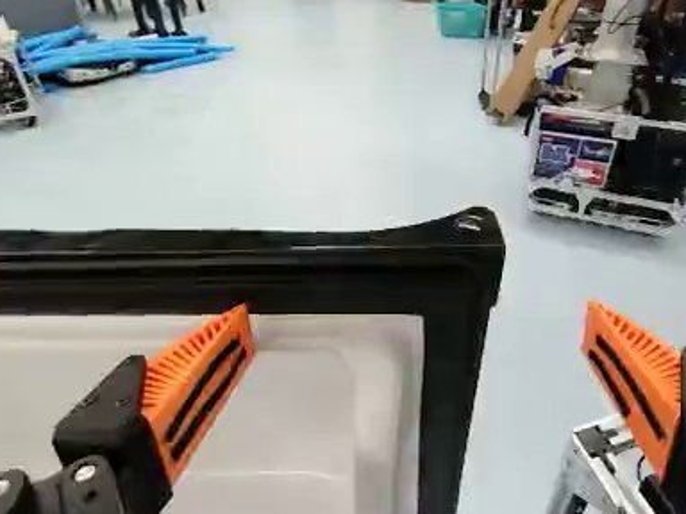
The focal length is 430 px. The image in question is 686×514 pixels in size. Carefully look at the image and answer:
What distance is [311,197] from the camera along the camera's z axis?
1.83m

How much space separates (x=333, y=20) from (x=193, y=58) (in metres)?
2.02

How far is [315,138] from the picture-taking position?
2.30m

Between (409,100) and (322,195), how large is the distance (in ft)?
4.01

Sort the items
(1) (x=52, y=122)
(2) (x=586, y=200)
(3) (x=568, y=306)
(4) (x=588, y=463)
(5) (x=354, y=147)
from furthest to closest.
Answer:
(1) (x=52, y=122) > (5) (x=354, y=147) > (2) (x=586, y=200) > (3) (x=568, y=306) > (4) (x=588, y=463)

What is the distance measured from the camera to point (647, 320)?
43.92 inches

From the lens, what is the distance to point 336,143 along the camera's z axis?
2230 mm

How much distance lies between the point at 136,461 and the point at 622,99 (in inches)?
65.06

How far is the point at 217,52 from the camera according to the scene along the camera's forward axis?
3.69 m

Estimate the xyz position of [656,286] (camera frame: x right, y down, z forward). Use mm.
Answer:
(990, 100, 1211)

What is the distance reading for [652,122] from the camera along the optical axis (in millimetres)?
1151

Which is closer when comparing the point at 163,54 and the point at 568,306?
the point at 568,306

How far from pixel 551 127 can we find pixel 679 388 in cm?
142.0

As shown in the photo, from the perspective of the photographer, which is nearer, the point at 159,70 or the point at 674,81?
the point at 674,81

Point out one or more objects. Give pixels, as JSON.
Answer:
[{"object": "fridge door", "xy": [449, 379]}]

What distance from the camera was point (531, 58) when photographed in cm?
197.0

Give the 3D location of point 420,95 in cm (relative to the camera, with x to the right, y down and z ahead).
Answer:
(51.4, -107.9, 271.8)

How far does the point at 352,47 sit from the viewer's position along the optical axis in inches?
149.68
